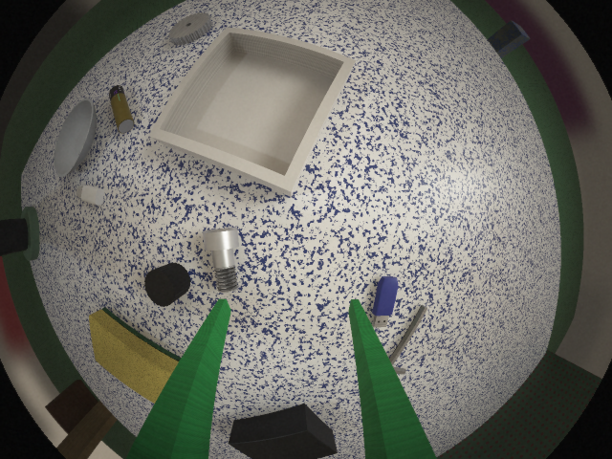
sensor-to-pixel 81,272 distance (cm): 13.4
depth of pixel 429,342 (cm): 16.5
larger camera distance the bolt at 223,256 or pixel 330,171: pixel 330,171
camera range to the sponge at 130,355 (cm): 11.6
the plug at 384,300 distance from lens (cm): 15.0
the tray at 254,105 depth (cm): 13.9
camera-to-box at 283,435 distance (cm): 12.2
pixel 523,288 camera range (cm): 17.8
